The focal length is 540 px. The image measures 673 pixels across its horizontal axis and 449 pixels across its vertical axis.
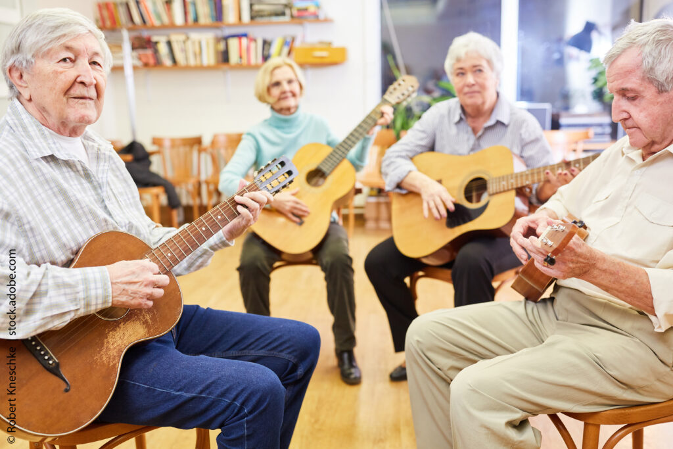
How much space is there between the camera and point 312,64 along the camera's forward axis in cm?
546

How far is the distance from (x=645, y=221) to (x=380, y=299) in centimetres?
123

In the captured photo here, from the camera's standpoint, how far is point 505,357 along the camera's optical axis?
4.18 ft

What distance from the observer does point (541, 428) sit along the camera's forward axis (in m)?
1.90

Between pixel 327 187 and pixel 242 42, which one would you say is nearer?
pixel 327 187

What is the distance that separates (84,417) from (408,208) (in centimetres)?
146

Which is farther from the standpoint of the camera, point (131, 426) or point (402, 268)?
point (402, 268)

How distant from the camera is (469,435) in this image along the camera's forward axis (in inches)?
47.3

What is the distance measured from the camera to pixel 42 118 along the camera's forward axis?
4.25ft

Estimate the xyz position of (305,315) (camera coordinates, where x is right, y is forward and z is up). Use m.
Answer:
(-0.17, 3.01, -0.51)

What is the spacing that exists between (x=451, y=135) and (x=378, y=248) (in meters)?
0.58

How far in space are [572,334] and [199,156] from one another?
15.1 ft

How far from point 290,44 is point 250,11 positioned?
519 millimetres

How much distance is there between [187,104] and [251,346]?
4903 mm

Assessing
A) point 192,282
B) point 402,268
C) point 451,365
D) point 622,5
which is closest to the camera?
point 451,365

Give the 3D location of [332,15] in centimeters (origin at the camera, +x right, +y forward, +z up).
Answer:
(-4, 552, 215)

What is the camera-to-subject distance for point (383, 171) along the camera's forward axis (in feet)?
7.87

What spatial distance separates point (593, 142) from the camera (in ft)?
17.6

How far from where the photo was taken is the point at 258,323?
59.4 inches

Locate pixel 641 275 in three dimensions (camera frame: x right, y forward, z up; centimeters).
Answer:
(64, 113, -11)

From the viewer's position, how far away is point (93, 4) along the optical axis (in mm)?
5629

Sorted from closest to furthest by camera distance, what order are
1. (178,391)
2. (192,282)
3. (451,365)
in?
(178,391) < (451,365) < (192,282)

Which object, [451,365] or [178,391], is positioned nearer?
[178,391]
